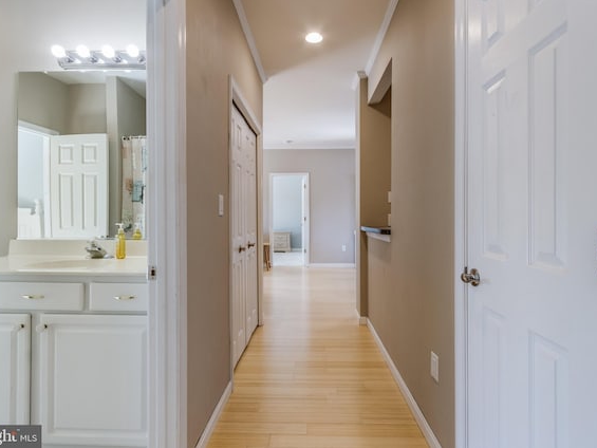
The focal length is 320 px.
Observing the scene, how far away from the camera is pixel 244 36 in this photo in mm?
2544

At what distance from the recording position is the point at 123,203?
7.04ft

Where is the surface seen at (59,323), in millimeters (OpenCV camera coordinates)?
(-1073, 449, 1472)

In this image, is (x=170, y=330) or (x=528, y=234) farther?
(x=170, y=330)

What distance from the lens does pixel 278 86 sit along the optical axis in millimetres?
3797

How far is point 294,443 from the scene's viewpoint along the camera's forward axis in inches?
63.1

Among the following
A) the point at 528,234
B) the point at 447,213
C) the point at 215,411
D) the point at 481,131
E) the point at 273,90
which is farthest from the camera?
the point at 273,90

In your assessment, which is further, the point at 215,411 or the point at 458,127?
the point at 215,411

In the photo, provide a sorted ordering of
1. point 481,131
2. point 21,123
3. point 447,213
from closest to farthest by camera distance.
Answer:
point 481,131 < point 447,213 < point 21,123

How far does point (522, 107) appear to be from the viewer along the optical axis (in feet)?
2.89

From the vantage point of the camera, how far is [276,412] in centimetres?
187

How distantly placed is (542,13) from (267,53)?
8.53ft

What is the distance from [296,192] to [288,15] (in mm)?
8620

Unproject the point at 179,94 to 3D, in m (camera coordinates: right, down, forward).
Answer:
(-0.47, -0.52, 1.29)

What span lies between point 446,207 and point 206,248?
3.78 ft

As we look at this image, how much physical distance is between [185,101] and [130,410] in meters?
1.38

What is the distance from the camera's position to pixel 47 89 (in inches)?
84.0

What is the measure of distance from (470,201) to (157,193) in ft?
3.88

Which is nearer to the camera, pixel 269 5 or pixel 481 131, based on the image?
pixel 481 131

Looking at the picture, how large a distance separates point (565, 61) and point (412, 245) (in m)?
1.21

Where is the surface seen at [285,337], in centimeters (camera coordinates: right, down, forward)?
(-12, 108, 304)

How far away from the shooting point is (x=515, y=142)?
36.0 inches

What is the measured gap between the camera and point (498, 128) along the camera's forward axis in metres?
1.00
